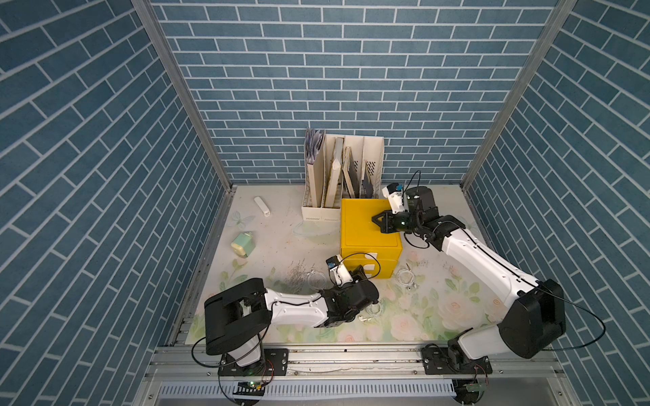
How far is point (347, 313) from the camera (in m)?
0.633
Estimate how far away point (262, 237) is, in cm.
104.1
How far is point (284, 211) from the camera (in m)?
1.130
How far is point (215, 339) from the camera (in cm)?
42.7
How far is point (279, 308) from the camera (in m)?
0.481
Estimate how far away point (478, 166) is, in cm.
116.8
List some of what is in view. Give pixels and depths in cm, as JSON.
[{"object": "mint green small box", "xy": [243, 244], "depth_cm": 93.7}, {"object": "white file organizer", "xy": [338, 167], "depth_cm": 94.0}, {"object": "white rectangular small device", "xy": [266, 211], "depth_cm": 109.4}]
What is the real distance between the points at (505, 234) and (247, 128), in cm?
113.0
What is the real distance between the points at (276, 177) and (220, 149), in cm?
27.9
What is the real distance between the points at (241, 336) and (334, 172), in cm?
64.6
